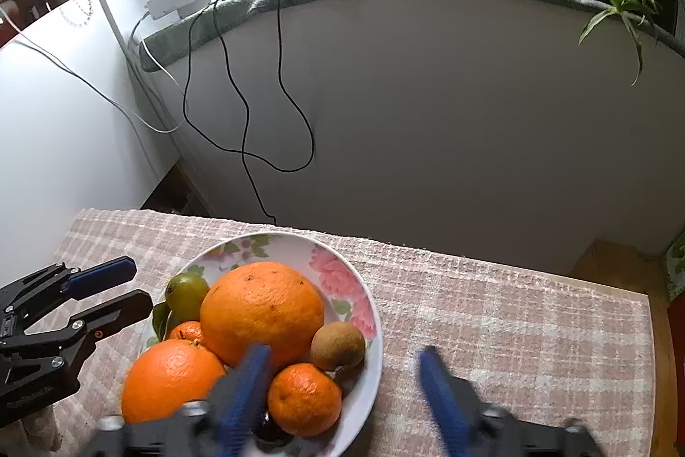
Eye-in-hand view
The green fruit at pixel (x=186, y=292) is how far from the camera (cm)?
19 centimetres
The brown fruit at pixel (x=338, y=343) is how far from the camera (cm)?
15 centimetres
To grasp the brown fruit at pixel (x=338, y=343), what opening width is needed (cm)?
3 centimetres
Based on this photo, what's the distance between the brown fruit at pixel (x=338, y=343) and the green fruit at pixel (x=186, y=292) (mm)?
113 millimetres
